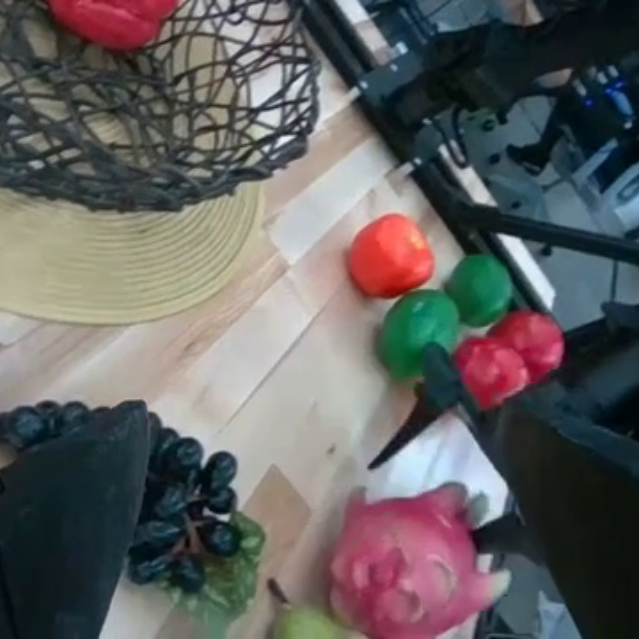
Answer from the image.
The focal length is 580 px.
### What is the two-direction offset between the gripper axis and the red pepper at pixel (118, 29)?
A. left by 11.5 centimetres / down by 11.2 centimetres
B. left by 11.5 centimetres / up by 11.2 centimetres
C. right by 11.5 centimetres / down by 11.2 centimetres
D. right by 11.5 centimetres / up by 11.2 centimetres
B

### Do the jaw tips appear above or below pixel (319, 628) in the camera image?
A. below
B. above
B

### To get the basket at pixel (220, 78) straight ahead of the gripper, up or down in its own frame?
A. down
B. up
B

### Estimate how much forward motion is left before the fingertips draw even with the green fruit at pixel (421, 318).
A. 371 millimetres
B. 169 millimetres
A

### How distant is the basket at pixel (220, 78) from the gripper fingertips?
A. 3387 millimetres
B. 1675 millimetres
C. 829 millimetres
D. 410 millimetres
D

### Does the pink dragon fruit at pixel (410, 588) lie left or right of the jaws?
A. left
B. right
B

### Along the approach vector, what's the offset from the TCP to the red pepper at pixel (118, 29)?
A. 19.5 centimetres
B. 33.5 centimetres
B

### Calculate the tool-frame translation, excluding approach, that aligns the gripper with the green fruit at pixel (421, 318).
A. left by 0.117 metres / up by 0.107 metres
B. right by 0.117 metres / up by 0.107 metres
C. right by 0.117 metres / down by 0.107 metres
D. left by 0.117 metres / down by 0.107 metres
C

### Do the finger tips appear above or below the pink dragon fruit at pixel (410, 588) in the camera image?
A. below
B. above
B

